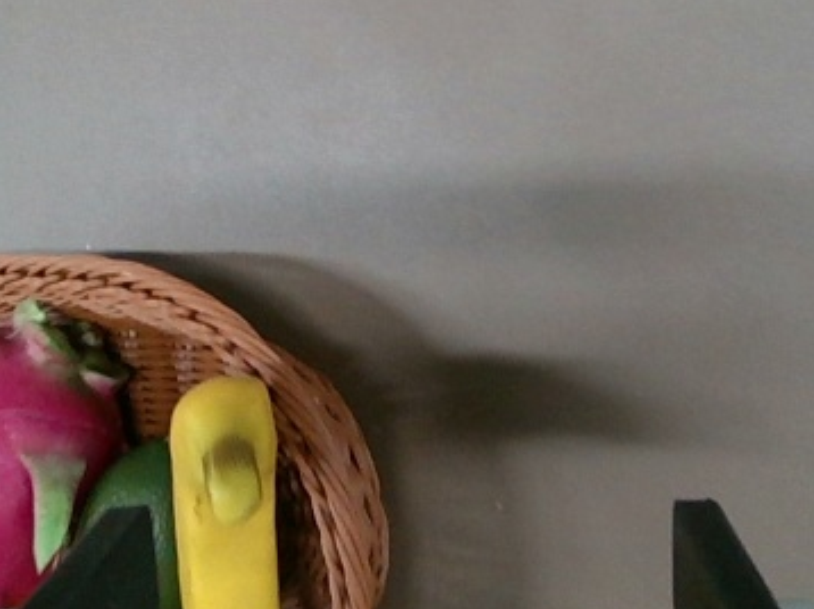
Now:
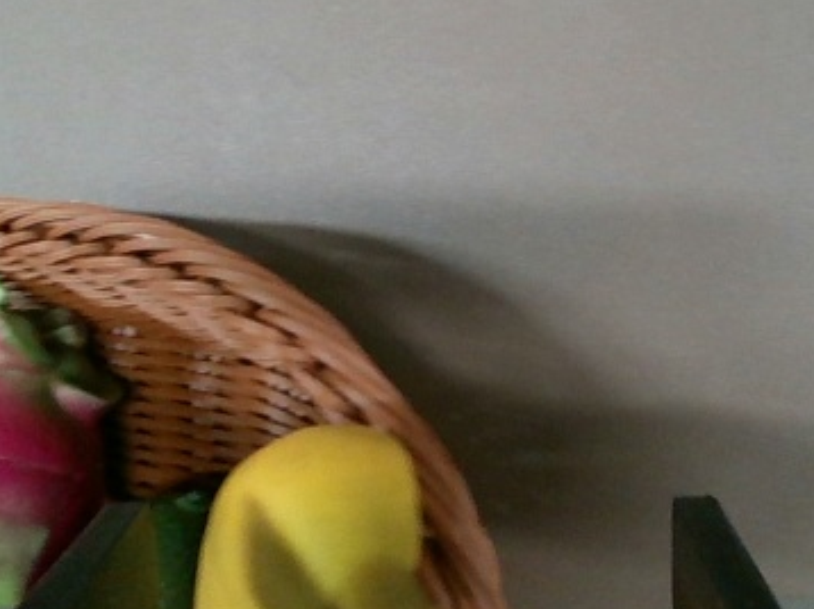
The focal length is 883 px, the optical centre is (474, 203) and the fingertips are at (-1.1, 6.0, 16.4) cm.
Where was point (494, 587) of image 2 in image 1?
[335, 465]
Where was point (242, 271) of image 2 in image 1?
[183, 291]
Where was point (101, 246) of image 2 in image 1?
[101, 281]
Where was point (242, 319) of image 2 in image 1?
[187, 320]
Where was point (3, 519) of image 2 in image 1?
[57, 456]
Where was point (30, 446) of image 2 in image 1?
[71, 411]
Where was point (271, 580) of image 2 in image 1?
[195, 463]
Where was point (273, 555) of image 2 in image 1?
[194, 449]
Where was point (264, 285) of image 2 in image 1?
[197, 298]
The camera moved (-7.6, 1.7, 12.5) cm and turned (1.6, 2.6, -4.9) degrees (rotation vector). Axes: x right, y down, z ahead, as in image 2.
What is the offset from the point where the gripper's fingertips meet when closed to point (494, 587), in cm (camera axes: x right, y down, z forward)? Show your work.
In image 1: (335, 465)
Lens distortion: small
Corrected for the turn = (335, 465) rotated by (-1.6, -2.6, 4.9) degrees = (269, 480)
Shift in x = 269 - 494 = -225 px
Pixels from centre = 269 - 474 = -205 px
Depth = (focal length * move right - pixels from centre * move ahead) / shift = (883 * (-7.6) - (-205) * 12.5) / (-225) = (-6710.8 - (-2562.5)) / (-225) = -4148.3 / (-225) = 18.4 cm
Right of the camera = (x - centre x) * depth / focal length = (494 - 474) * 18.4 / 883 = 0.4 cm
Down from the camera = (y - centre y) * depth / focal length = (587 - 203) * 18.4 / 883 = 8.0 cm
From the fingertips = (right, down, depth) - fingertips = (0.4, 8.0, 18.4) - (-1.1, 6.0, 16.4) = (1.5, 2.0, 2.0) cm
Between the fingers? no
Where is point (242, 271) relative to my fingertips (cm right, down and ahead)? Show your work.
In image 1: (183, 291)
Lens distortion: small
Corrected for the turn = (183, 291) rotated by (-1.6, -2.6, 4.9) degrees = (129, 290)
Shift in x = 129 - 242 = -113 px
Pixels from centre = 129 - 474 = -345 px
Depth = (focal length * move right - pixels from centre * move ahead) / shift = (883 * (-7.6) - (-345) * 12.5) / (-113) = (-6710.8 - (-4312.5)) / (-113) = -2398.3 / (-113) = 21.2 cm
Right of the camera = (x - centre x) * depth / focal length = (242 - 474) * 21.2 / 883 = -5.6 cm
Down from the camera = (y - centre y) * depth / focal length = (271 - 203) * 21.2 / 883 = 1.6 cm
From the fingertips = (right, down, depth) - fingertips = (-5.6, 1.6, 21.2) - (-1.1, 6.0, 16.4) = (-4.5, -4.4, 4.8) cm
Between the fingers? no
